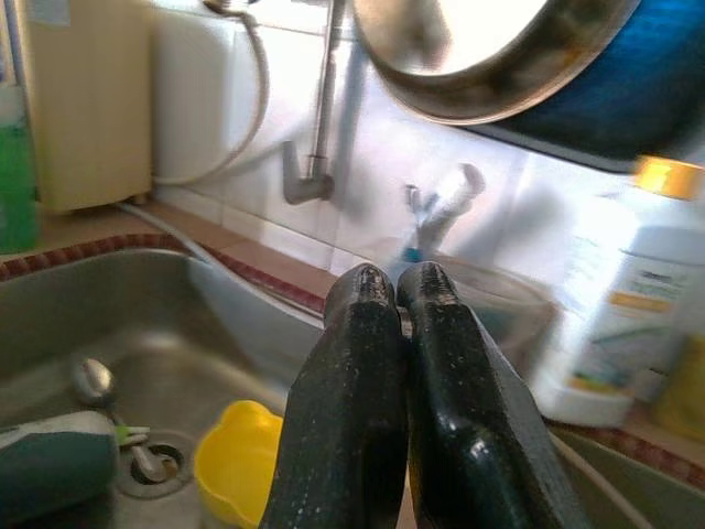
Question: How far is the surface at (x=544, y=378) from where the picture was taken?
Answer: The camera is 37.6 centimetres from the surface at (x=544, y=378).

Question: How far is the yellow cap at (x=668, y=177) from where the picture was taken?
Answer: The camera is 31.6 centimetres from the yellow cap at (x=668, y=177).

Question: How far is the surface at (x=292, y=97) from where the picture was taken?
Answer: The camera is 52.8 centimetres from the surface at (x=292, y=97).

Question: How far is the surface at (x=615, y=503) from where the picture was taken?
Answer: The camera is 35.8 centimetres from the surface at (x=615, y=503).

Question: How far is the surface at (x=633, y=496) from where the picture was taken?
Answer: The camera is 36.4 centimetres from the surface at (x=633, y=496).

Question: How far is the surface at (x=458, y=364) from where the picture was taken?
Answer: The camera is 6.3 centimetres from the surface at (x=458, y=364).

